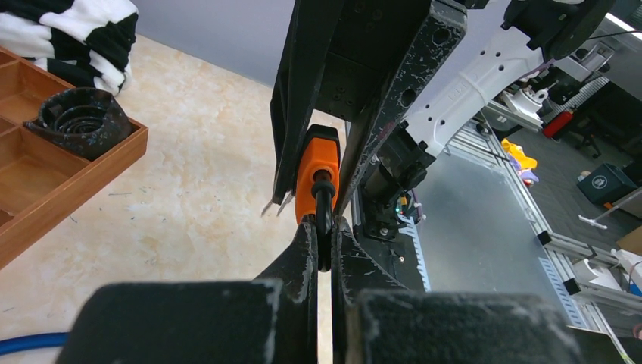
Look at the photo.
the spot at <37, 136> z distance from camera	35.1 cm
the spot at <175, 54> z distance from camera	63.4 cm
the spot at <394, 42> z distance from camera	17.3 cm
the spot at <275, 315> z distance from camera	3.4 cm
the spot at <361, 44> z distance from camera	17.8 cm
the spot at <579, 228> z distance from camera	293.0 cm
